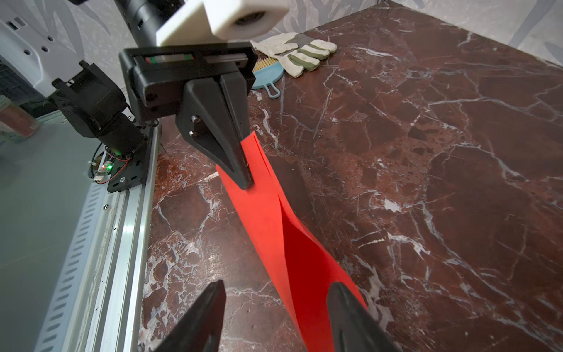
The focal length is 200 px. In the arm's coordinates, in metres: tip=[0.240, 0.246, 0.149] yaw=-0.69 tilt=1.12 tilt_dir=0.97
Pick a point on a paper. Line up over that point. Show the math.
Paper: at (290, 269)
Spot straight below the gripper: (290, 305)
Error right in the picture ≈ 0.003 m
Error up in the picture ≈ 0.019 m
Picture right, in the arm's axes = (cos(yaw), sin(yaw)) = (cos(-0.69), sin(-0.69)) = (0.771, -0.637)
Picture up, in the arm's axes = (-sin(yaw), cos(yaw)) = (0.637, 0.771)
Move = error right · picture right + error up · picture up = 0.003 · (0.771, -0.637) + 0.019 · (0.637, 0.771) = (0.014, 0.013) m
New position = tip + move = (0.240, 0.246) + (0.014, 0.013) = (0.254, 0.259) m
Distance to move = √(0.014² + 0.013²) = 0.019 m
Lined up before moving (within 0.02 m)? 0.019 < 0.02, so yes
